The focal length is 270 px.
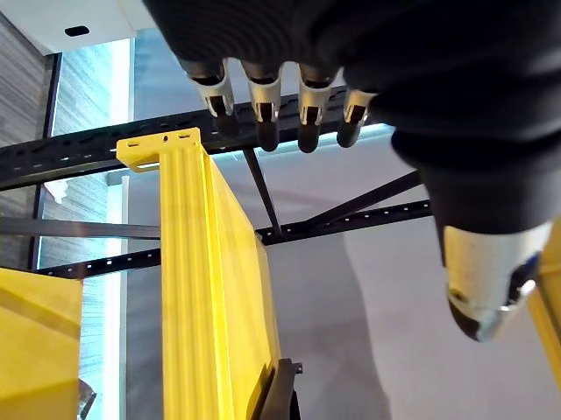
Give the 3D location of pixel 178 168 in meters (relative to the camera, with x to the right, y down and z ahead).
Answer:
(-0.113, -0.061, 0.289)

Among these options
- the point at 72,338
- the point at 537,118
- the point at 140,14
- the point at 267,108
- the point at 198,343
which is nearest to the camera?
the point at 537,118

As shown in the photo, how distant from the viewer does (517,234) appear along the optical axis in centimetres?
6.1

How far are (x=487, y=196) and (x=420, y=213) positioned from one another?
72.7 centimetres

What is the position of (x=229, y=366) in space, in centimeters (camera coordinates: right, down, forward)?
(-5.0, 12.3, 24.0)

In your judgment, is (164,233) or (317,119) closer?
(317,119)

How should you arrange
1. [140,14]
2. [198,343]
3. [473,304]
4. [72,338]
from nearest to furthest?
1. [473,304]
2. [198,343]
3. [72,338]
4. [140,14]

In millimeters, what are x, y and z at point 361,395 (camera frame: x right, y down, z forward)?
(224, 506, 821)

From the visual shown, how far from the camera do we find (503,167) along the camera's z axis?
0.05 metres

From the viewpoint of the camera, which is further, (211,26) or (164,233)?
(164,233)

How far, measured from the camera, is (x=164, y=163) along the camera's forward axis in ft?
0.96

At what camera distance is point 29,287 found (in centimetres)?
50.5

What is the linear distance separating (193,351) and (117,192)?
1.01 m

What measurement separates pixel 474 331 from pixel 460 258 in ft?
0.11

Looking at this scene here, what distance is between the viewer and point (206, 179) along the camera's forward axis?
292 millimetres

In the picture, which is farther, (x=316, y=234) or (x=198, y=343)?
(x=316, y=234)

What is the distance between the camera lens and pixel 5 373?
43.6cm

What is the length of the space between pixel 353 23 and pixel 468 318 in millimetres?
86

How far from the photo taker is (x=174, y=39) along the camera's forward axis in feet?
0.22

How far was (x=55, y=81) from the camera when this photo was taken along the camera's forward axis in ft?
2.83

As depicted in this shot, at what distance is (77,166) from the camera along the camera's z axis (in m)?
0.31

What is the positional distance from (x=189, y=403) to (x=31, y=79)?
106.5 cm

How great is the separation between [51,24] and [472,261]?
1.21 meters
